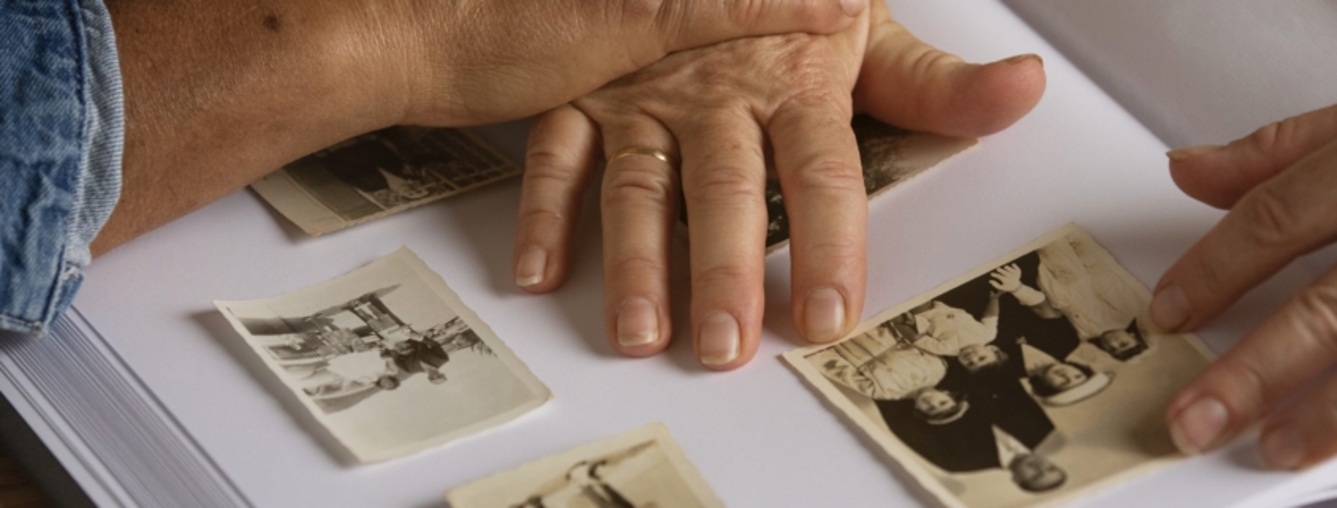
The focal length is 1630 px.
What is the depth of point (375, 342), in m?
0.453
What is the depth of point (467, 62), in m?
0.517
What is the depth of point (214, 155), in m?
0.485
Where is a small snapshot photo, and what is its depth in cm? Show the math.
Pixel: (388, 358)
Endpoints: (217, 304), (543, 402)
Span in the image = sqrt((543 - 217)**2 + (402 - 304)**2) = 340 px
Actual span ~ 9.3 cm
Distance from the camera = focal length * actual span / span in the image = 1630 * 9.3 / 340 = 44.6 cm
